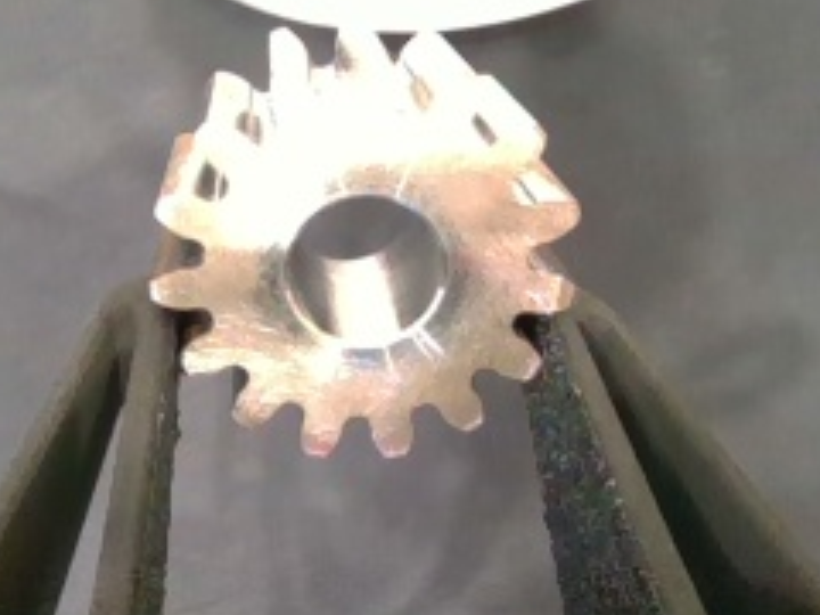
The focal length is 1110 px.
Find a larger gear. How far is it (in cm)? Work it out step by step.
Pixel: (281, 193)
Opposite edges: (358, 413), (374, 34)
Apparent size = sqrt((374 - 358)^2 + (413 - 34)^2) = 379 px
True size: about 3.8 cm
Distance = focal length * true size / apparent size = 1110 * 3.8 / 379 = 11.1 cm
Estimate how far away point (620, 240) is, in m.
0.197
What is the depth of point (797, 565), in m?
0.083
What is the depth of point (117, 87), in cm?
17.9
